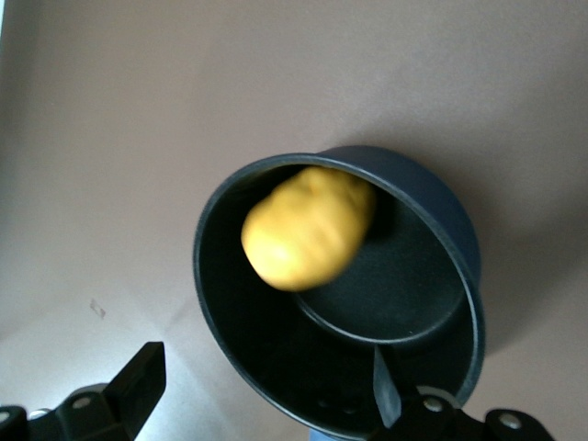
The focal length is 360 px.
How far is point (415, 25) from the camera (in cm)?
20.3
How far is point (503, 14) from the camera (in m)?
0.182
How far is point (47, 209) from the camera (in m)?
0.468
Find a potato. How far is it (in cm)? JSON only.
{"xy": [303, 234], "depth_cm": 19.2}
